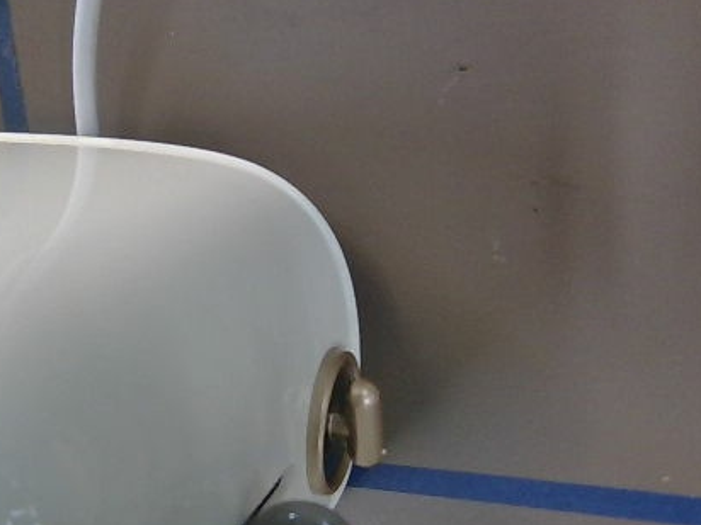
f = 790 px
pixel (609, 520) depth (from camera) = 245 millimetres.
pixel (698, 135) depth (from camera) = 212 millimetres.
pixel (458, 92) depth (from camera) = 225 millimetres.
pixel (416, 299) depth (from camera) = 244 millimetres.
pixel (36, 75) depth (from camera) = 261 millimetres.
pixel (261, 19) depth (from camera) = 234 millimetres.
